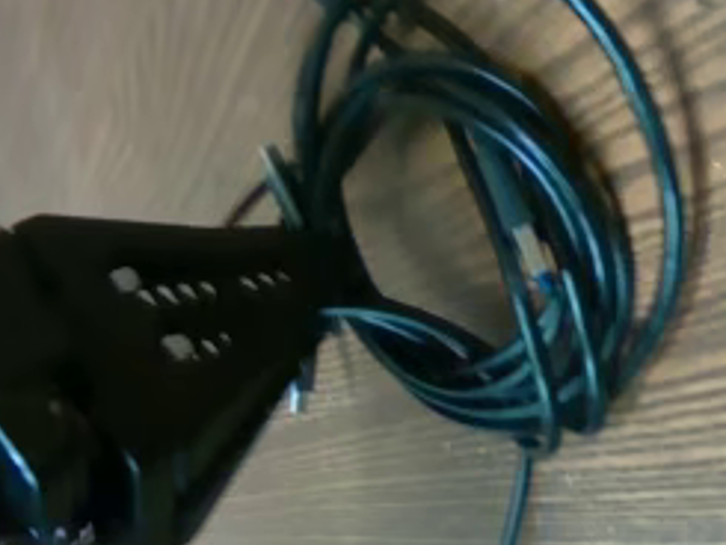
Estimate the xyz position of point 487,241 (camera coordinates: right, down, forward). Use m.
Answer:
(0.035, -0.009, 0.268)

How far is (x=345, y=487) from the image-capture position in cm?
39.7

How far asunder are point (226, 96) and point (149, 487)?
0.713 ft

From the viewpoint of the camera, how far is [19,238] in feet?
0.747

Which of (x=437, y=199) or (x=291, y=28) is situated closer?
(x=437, y=199)

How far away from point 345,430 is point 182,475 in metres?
0.161

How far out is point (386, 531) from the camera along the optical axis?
1.228ft

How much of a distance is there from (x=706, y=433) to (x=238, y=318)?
0.384ft

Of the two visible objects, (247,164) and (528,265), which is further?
(247,164)

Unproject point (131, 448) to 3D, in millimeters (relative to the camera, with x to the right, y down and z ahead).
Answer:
(-46, 36, 213)

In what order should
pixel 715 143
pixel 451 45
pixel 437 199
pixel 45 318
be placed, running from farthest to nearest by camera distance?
1. pixel 437 199
2. pixel 451 45
3. pixel 45 318
4. pixel 715 143

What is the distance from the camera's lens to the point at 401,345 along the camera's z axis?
0.279 meters

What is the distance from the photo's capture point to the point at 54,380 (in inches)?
8.33

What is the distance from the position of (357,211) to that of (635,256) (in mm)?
132

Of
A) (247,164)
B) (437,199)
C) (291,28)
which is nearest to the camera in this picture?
(437,199)

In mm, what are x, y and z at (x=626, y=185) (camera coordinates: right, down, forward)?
(60, -20, 213)

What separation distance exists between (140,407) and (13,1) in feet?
1.711

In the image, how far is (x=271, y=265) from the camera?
0.862 ft

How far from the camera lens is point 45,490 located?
198 millimetres

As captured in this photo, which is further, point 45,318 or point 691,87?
point 45,318

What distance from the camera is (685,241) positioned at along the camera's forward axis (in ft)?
0.659

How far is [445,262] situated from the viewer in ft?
0.950

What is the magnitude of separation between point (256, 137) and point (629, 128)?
0.205 metres
